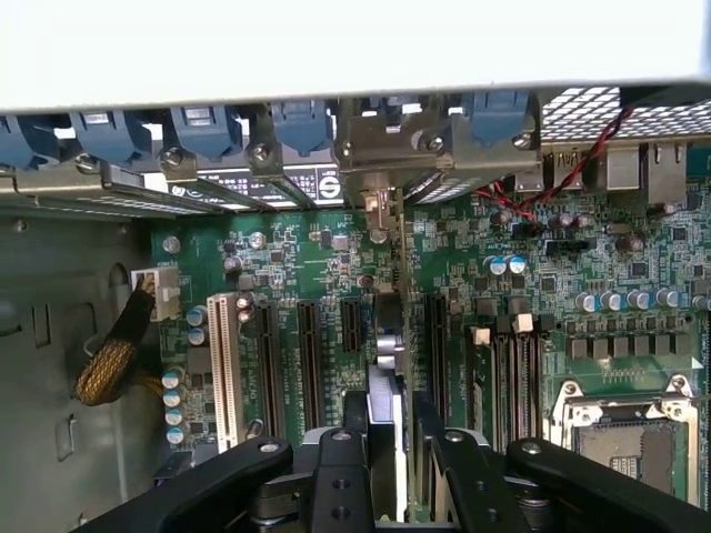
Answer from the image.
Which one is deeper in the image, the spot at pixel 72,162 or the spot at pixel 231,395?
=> spot at pixel 231,395
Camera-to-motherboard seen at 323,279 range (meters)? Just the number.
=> 0.21
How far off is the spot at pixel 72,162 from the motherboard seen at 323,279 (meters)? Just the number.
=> 0.13
